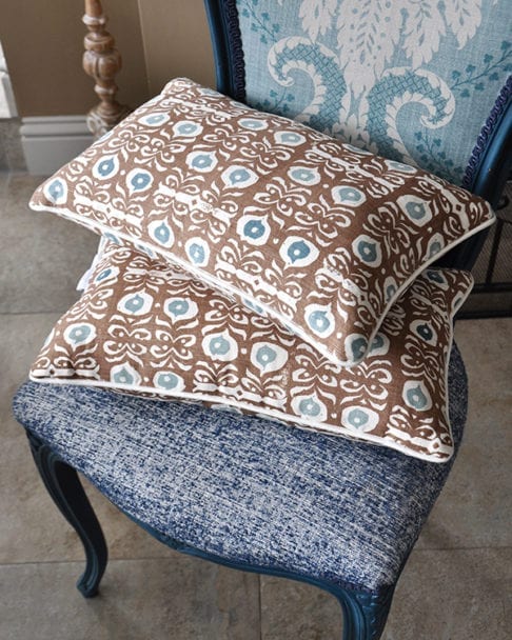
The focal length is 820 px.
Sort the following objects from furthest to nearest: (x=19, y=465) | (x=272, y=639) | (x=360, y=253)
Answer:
(x=19, y=465) → (x=272, y=639) → (x=360, y=253)

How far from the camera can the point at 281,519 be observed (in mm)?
840

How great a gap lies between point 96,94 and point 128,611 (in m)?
1.17

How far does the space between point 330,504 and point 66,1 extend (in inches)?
52.2

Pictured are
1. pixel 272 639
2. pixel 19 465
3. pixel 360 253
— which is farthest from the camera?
pixel 19 465

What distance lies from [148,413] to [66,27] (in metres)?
1.16

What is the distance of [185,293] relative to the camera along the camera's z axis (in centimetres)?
91

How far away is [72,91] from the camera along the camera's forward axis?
188 centimetres

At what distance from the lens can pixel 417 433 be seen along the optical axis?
82 cm

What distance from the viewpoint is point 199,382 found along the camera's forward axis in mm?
864

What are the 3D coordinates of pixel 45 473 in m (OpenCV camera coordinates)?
(-0.26, 0.19, 1.02)

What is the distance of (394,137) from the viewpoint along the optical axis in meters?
1.00

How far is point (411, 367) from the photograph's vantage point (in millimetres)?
843

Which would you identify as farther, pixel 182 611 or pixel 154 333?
pixel 182 611

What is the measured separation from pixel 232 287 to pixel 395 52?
35 cm

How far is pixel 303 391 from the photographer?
2.79 ft

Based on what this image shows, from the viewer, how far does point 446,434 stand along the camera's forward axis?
2.73 feet

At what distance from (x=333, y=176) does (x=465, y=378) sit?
0.31 m

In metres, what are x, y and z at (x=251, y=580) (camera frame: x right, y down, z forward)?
(-0.01, 0.40, 1.25)

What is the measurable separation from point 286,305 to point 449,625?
2.13 ft

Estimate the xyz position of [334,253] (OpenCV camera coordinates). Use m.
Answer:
(0.08, -0.07, 0.82)

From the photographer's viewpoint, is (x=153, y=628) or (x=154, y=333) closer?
(x=154, y=333)

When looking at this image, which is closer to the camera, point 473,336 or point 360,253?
point 360,253
